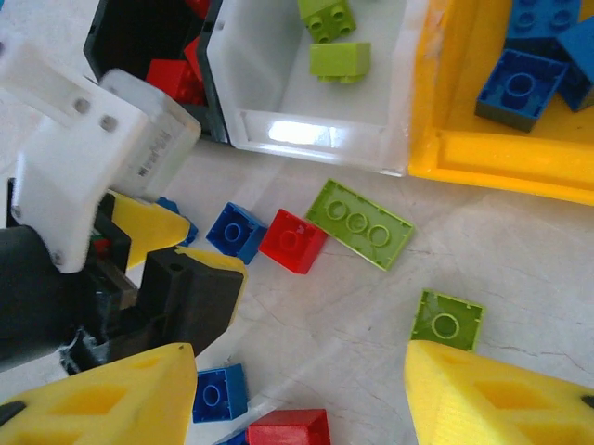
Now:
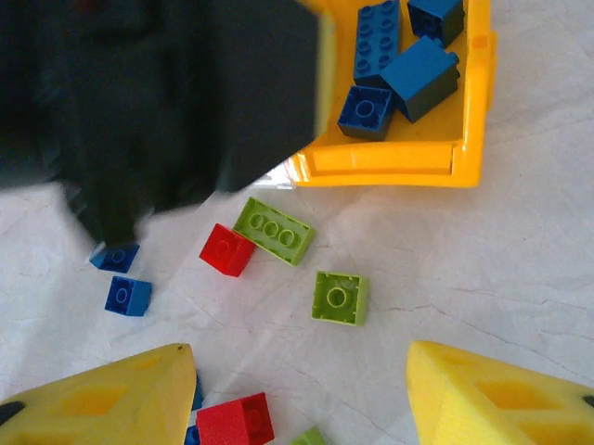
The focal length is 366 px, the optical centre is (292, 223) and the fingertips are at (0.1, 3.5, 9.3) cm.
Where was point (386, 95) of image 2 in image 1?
[557, 71]
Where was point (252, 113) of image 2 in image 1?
out of view
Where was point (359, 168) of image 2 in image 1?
[499, 166]
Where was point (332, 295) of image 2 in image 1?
[439, 322]
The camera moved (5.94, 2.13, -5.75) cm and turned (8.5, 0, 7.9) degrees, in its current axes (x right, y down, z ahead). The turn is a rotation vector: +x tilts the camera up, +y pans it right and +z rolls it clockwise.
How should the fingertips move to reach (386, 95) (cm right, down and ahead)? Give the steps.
In image 1: (557, 71)
Lens distortion: small
With the camera's turn undone = (557, 71) rotated by (-8.5, 0, -7.9) degrees = (524, 99)
Shift in x = 524 - 386 = 138 px
Pixels from centre = 524 - 292 = 232 px
Depth = (focal length * move right - pixels from centre * move ahead) / shift = (366 * 5.94 - 232 * (-5.75)) / 138 = (2174.04 - (-1334)) / 138 = 3508.04 / 138 = 25.4 cm
Right of the camera = (x - centre x) * depth / focal length = (386 - 292) * 25.4 / 366 = 6.5 cm
Down from the camera = (y - centre y) * depth / focal length = (95 - 223) * 25.4 / 366 = -8.9 cm
Offset = (right, down, depth) - fingertips = (6.5, -8.9, 25.4) - (0.1, 3.5, 9.3) = (6.4, -12.4, 16.1) cm
Between the fingers? no
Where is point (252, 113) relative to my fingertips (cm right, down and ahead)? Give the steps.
In image 1: out of view, so can't triangulate
Estimated depth: about 9.3 cm
Right of the camera = (x - centre x) * depth / focal length = (252 - 292) * 9.3 / 366 = -1.0 cm
Down from the camera = (y - centre y) * depth / focal length = (113 - 223) * 9.3 / 366 = -2.8 cm
Offset = (right, down, depth) - fingertips = (-1.0, -2.8, 9.3) - (0.1, 3.5, 9.3) = (-1.1, -6.3, 0.0) cm
Between the fingers? no
